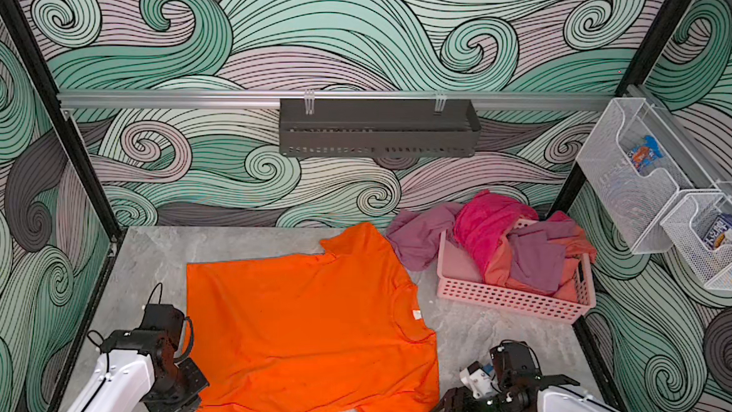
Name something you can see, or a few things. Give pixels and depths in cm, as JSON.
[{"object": "magenta pink t-shirt", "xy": [483, 222], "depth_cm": 108.9}, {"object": "coral salmon t-shirt", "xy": [577, 249], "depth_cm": 108.7}, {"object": "blue white small box", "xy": [722, 229], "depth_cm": 68.4}, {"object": "red blue small item", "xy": [648, 153], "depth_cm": 84.1}]
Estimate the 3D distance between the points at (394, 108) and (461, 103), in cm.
13.8
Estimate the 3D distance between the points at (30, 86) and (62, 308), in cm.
47.1
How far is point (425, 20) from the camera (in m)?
0.865
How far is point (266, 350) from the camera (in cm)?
100.5
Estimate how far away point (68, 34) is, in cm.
88.3
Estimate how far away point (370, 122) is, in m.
0.962
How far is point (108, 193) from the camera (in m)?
1.174
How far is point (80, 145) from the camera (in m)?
1.062
